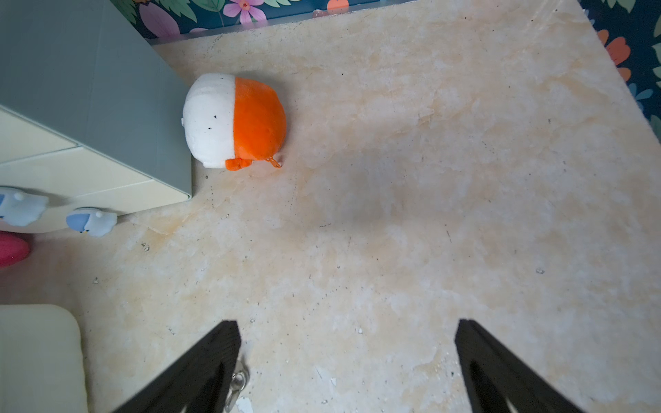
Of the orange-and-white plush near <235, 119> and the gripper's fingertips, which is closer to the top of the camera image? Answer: the orange-and-white plush near <235, 119>
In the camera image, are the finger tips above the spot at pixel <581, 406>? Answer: yes
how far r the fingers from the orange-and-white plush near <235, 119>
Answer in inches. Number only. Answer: 7
